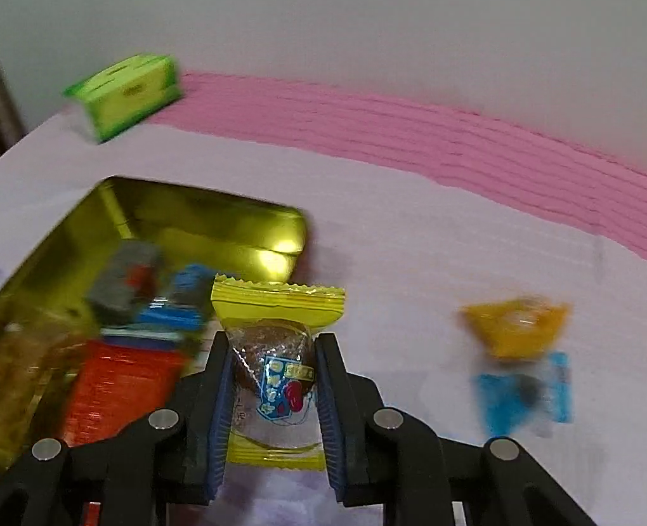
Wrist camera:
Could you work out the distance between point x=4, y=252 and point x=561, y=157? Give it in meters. 0.566m.
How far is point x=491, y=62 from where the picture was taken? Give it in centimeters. 35.0cm.
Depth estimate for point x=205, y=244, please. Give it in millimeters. 280mm.
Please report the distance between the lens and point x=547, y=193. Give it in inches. 12.4in.
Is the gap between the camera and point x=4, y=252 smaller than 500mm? Yep.
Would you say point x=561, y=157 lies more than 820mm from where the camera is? Nope.
